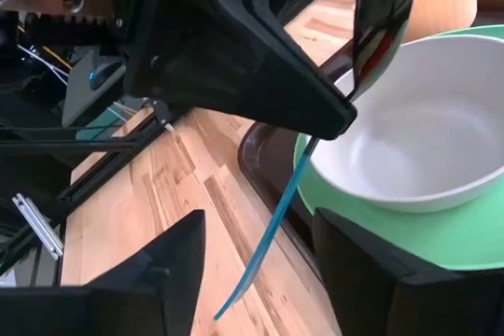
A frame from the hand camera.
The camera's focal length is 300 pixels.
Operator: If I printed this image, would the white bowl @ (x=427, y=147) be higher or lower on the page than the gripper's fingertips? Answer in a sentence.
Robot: The white bowl @ (x=427, y=147) is higher in the image.
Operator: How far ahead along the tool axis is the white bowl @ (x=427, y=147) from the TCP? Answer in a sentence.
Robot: The forward distance from the fingertips along the gripper's pointing direction to the white bowl is 175 millimeters.
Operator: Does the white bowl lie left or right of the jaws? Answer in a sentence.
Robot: To center on the white bowl, the arm must translate right.
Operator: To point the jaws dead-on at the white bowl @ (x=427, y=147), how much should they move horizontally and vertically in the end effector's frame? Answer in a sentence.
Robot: The sideways and vertical offset from the gripper's axis to the white bowl @ (x=427, y=147) is 177 millimeters right and 25 millimeters down.
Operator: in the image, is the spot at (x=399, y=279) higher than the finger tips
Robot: No.
